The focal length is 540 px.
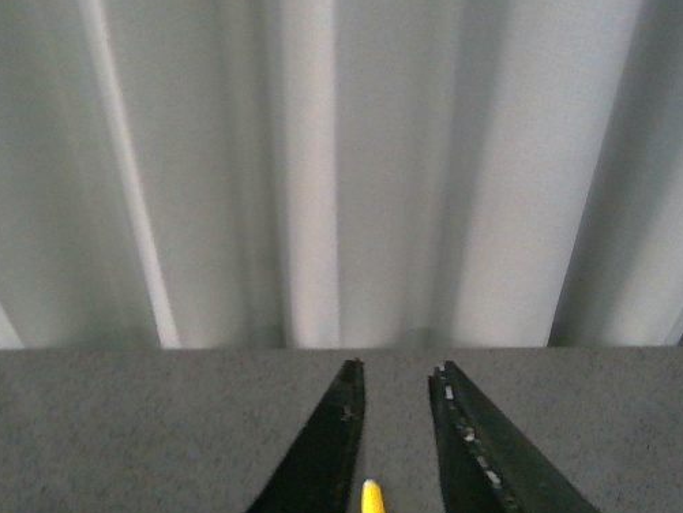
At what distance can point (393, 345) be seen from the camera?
0.573 m

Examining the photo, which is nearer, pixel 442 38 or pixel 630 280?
pixel 442 38

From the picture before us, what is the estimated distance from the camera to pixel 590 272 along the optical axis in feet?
1.824

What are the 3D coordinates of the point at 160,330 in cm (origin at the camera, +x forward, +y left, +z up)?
(53.9, 18.0, -7.4)

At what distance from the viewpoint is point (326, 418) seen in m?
0.081

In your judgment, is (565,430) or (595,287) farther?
(595,287)

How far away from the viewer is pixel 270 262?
1.766 ft

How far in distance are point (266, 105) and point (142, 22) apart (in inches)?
4.65

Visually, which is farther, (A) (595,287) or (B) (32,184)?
(A) (595,287)

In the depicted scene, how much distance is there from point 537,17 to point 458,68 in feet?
0.223

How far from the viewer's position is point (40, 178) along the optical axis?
46.0 cm

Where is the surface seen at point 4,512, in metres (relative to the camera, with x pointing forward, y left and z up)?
(0.406, 0.254, -0.193)

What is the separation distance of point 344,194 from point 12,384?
1.218 feet

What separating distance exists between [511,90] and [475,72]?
0.032 m

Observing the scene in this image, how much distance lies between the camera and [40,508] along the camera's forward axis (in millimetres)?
408

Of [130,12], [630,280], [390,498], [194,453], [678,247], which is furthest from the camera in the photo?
[630,280]

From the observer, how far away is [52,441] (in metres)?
0.460

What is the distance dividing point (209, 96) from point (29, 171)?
0.562 ft

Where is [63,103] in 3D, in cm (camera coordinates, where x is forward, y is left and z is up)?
(44.5, 23.0, 12.7)

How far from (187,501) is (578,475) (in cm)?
30.6

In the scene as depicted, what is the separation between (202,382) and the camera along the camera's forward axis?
0.519 meters

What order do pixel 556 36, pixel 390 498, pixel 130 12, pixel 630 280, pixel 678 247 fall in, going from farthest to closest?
1. pixel 630 280
2. pixel 678 247
3. pixel 390 498
4. pixel 556 36
5. pixel 130 12

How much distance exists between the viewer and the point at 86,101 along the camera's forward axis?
1.455 feet
